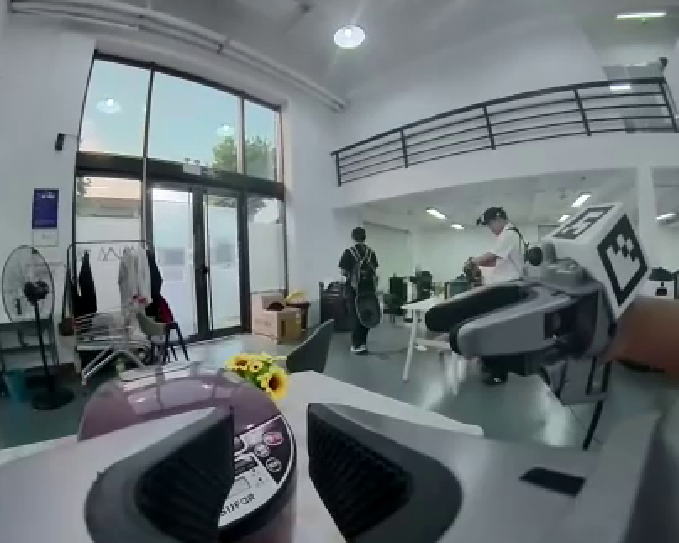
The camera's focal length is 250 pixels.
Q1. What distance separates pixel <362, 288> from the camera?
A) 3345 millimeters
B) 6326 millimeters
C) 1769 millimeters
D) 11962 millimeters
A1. A

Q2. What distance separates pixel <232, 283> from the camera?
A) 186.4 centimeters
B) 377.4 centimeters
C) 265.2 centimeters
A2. B

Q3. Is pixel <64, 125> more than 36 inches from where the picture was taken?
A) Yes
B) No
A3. A

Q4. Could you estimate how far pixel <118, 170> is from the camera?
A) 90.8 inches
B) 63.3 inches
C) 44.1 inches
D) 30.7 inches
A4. A

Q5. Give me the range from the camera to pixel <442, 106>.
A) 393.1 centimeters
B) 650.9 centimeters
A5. A

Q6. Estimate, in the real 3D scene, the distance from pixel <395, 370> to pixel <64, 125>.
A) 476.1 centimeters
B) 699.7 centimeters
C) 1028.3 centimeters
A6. A

